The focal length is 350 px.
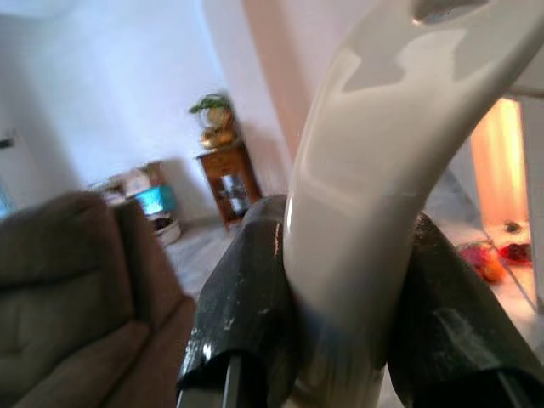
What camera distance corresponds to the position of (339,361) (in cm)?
6.3

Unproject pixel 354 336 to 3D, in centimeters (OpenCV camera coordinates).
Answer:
(1.4, 2.4, 6.0)

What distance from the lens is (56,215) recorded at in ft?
3.01

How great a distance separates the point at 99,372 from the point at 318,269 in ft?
3.26

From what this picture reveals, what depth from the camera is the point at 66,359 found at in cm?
90.1

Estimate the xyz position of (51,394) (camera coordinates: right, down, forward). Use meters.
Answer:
(-0.527, 0.466, 0.824)

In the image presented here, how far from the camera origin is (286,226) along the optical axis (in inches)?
2.37

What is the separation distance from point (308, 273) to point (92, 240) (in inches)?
38.64

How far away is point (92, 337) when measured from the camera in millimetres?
906

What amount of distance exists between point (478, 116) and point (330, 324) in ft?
0.15

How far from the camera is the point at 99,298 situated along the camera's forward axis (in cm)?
90.5

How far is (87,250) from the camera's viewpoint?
0.91 meters

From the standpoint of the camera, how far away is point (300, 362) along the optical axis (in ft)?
0.21

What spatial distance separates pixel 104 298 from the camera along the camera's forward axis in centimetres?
90.9

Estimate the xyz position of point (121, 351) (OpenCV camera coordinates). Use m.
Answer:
(-0.389, 0.391, 0.885)
